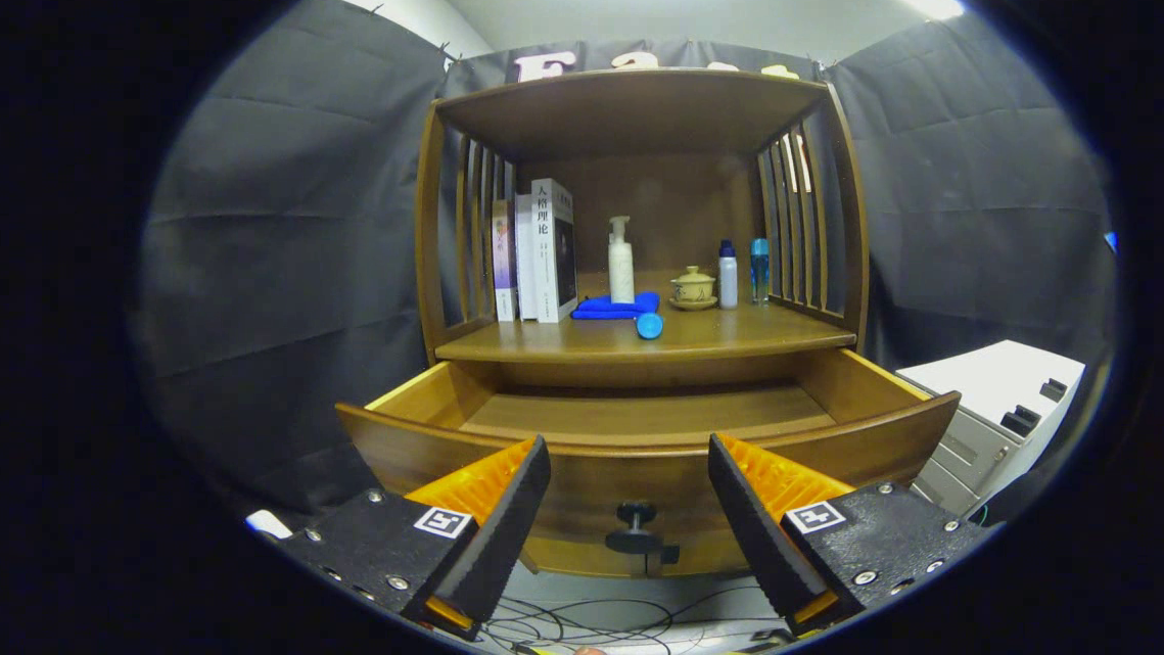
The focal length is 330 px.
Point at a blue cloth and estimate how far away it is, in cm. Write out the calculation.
Location: (598, 309)
Endpoints: (574, 310), (658, 303)
Size in the image = sqrt((658 - 574)^2 + (310 - 303)^2) = 84 px
Real size ≈ 14.7 cm
Depth = focal length * real size / size in the image = 330 * 14.7 / 84 = 57.8 cm
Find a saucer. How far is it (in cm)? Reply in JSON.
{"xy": [711, 300], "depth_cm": 58.5}
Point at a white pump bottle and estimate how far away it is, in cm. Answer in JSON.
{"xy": [620, 249], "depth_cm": 59.6}
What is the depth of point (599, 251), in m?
0.705
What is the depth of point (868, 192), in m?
0.973
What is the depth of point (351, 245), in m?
0.725
